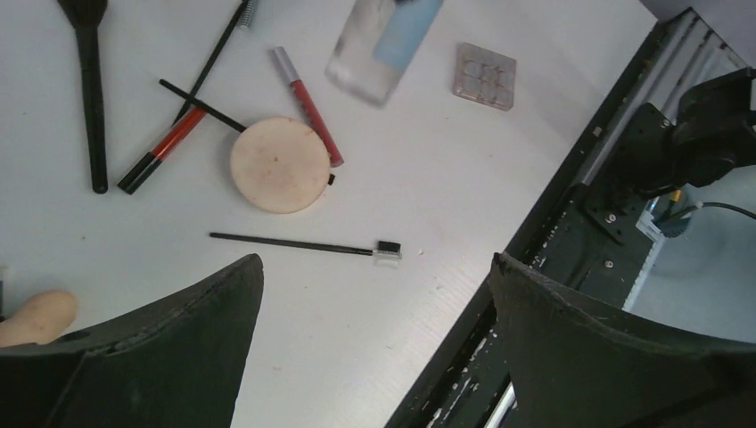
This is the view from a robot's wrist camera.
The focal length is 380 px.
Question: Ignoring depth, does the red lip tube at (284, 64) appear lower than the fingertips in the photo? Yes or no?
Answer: No

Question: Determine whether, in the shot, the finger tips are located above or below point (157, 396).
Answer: Above

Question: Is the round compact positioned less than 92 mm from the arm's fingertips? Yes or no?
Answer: No

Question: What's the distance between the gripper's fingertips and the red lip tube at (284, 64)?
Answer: 298 mm

